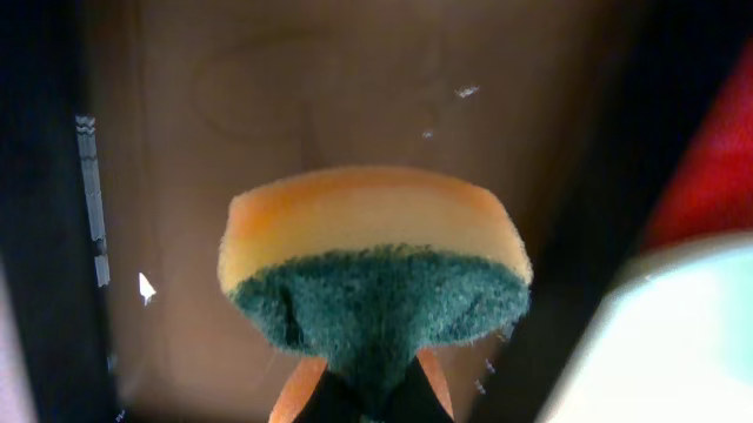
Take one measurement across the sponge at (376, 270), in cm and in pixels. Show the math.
True span ≈ 3.9 cm
Opposite edges: (313, 172), (425, 345)
Span in the image = √((425 - 313)² + (345 - 172)²) = 206 px
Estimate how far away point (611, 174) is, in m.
0.127
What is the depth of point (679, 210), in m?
0.150
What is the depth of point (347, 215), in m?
0.067
